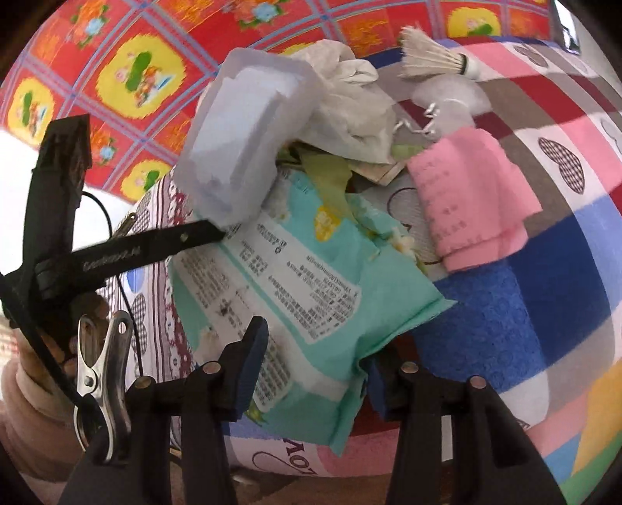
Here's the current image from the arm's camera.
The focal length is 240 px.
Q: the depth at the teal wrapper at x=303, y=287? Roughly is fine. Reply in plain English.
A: 14 centimetres or so.
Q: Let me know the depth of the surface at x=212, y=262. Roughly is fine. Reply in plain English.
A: The depth is 17 centimetres.
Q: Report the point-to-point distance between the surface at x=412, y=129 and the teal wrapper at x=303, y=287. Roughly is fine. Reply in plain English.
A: Close to 15 centimetres.
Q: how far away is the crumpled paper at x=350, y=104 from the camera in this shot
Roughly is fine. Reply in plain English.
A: It's 13 centimetres away.
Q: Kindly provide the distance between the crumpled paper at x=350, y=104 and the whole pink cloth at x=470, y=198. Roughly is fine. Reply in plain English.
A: approx 10 centimetres
